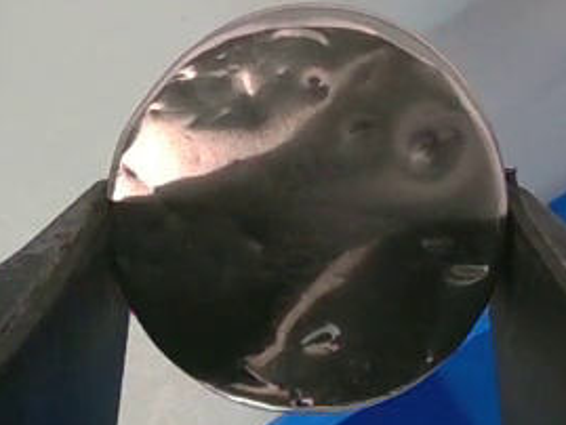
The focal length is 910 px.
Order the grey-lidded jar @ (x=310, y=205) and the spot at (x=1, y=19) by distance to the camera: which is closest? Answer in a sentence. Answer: For the grey-lidded jar @ (x=310, y=205) versus the spot at (x=1, y=19), closer to the camera is the grey-lidded jar @ (x=310, y=205).
